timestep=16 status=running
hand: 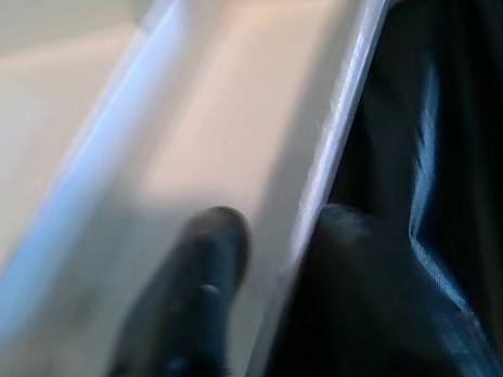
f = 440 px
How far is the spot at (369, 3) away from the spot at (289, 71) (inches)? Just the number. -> 1.3
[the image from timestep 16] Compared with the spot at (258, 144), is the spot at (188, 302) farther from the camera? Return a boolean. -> false
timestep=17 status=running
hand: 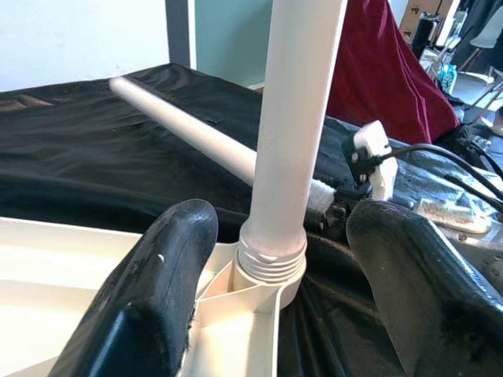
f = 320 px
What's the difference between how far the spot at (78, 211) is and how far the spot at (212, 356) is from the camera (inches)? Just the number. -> 3.5
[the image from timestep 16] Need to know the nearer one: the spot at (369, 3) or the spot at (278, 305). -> spot at (278, 305)
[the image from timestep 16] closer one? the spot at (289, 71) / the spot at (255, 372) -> spot at (255, 372)
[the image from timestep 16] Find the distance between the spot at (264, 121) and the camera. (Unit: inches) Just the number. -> 5.5
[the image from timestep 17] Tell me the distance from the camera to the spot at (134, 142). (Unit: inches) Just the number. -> 16.7
